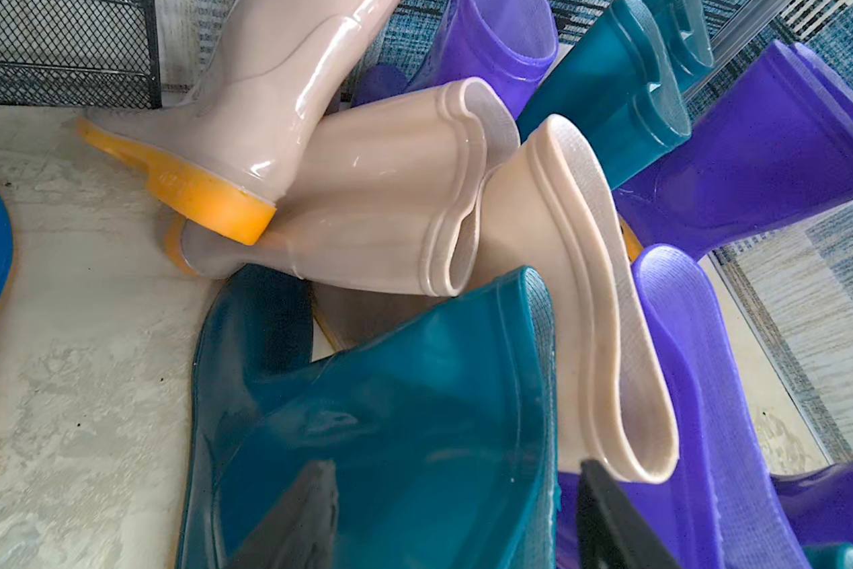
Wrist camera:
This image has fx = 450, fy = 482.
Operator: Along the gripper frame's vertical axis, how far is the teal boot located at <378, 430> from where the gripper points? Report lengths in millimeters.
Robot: Move the gripper 103 millimetres down.
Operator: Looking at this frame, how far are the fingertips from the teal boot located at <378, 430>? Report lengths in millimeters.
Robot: Distance is 149 millimetres.
